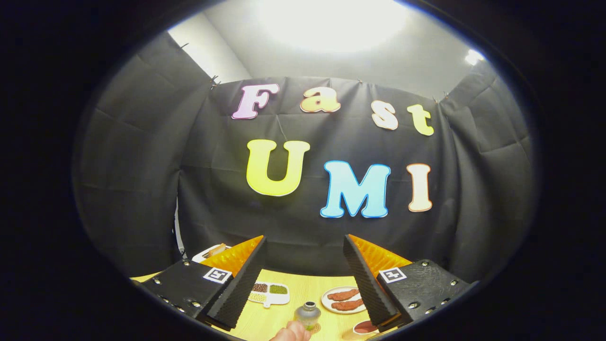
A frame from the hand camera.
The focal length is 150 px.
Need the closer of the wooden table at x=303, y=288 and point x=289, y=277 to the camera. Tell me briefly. The wooden table at x=303, y=288 is the nearer one.
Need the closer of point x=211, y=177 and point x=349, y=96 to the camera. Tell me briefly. Point x=211, y=177 is the nearer one.
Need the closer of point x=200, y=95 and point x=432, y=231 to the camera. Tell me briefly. Point x=432, y=231 is the nearer one.
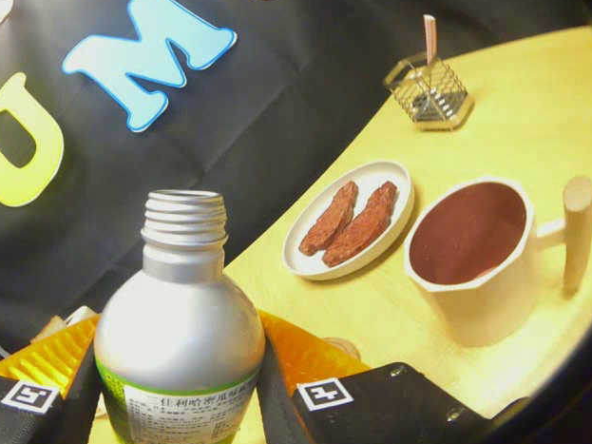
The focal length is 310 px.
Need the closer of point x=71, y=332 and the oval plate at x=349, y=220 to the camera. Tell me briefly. Point x=71, y=332 is the nearer one.
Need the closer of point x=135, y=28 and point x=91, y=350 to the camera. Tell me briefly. Point x=91, y=350 is the nearer one.
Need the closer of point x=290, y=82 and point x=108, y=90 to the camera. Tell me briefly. Point x=108, y=90 is the nearer one.
